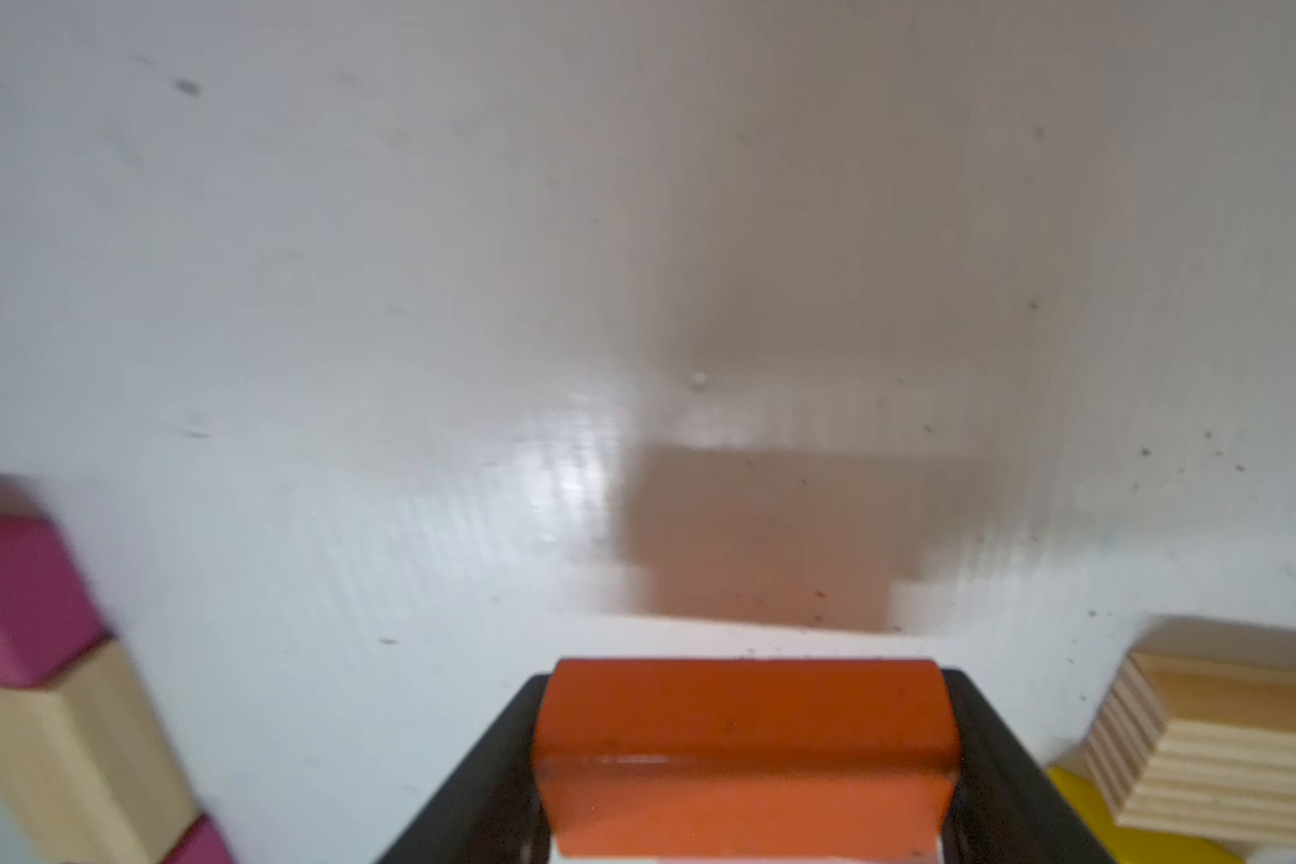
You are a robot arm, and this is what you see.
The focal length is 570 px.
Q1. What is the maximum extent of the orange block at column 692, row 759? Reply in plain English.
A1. around 0.059 m

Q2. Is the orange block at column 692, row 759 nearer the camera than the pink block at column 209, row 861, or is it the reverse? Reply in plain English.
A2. The orange block is the nearer one.

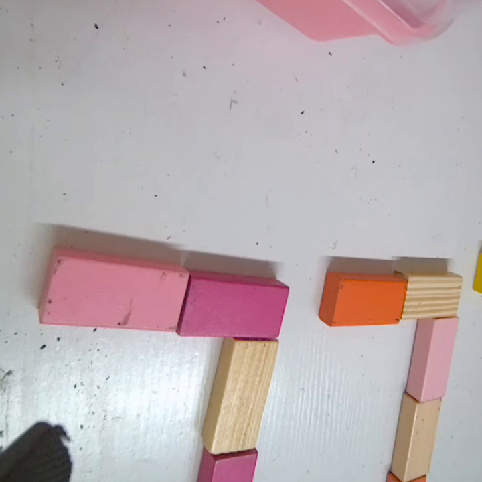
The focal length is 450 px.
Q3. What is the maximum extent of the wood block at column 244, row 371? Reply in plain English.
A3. around 0.060 m

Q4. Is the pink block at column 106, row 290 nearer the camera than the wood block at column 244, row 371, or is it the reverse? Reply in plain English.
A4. The pink block is the nearer one.

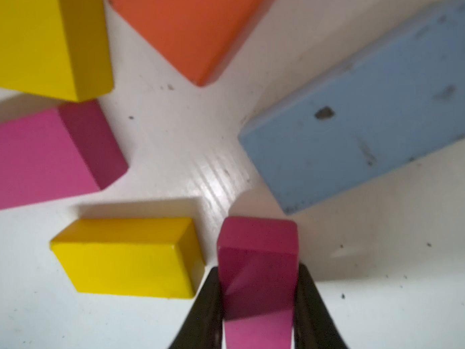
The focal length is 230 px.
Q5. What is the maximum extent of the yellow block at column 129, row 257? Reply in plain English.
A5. around 0.060 m

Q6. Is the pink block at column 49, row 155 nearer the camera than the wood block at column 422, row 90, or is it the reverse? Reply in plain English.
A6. The wood block is the nearer one.

